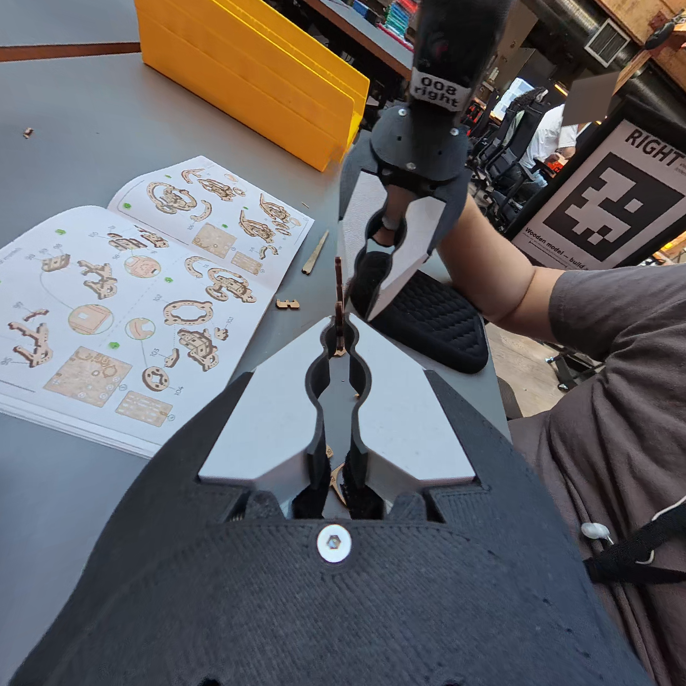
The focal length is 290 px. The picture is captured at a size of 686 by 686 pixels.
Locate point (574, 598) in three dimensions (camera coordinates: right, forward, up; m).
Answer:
(0.038, 0.047, -0.042)

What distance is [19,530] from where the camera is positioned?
11.7 cm

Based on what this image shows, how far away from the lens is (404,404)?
83 mm

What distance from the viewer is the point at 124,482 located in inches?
5.51

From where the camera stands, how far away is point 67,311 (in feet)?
0.532

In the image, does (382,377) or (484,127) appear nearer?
(382,377)

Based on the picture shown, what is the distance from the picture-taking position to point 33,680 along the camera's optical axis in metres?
0.040

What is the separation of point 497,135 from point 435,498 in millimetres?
4581

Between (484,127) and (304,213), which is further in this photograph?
(484,127)

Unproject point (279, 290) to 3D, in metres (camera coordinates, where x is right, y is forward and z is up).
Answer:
(-0.058, 0.262, 0.048)

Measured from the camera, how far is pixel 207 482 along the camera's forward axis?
0.064m

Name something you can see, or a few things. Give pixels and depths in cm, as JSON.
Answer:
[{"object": "yellow bin", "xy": [252, 78], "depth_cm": 36.6}, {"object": "desk", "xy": [74, 111], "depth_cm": 26.9}]

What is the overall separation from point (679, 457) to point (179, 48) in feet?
2.234

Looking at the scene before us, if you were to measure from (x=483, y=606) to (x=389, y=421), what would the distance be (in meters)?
0.040

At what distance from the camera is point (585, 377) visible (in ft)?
6.351

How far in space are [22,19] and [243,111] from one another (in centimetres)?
23.0

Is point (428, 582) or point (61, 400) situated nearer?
point (428, 582)

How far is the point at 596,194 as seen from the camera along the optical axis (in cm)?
58.2
